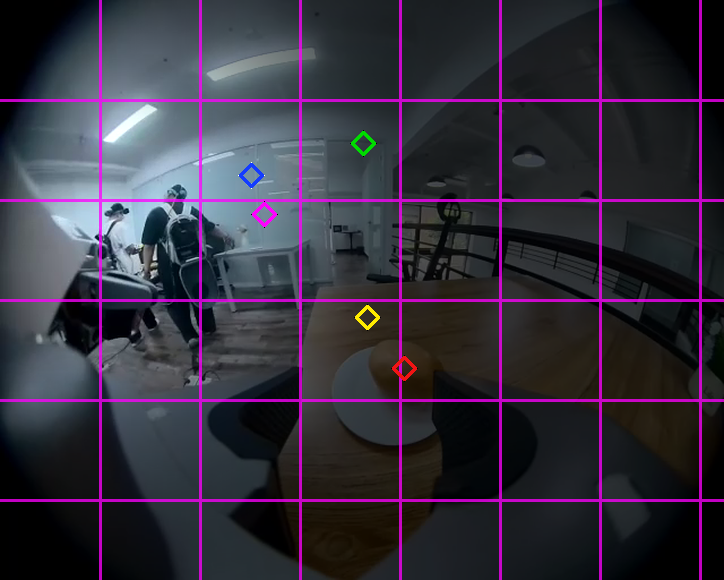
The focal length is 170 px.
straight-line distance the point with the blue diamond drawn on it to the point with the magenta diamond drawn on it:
0.71 m
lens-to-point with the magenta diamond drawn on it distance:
2.42 m
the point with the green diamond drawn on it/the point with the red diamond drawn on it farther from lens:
the point with the green diamond drawn on it
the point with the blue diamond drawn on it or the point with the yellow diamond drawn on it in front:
the point with the yellow diamond drawn on it
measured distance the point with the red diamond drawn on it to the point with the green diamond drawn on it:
3.27 m
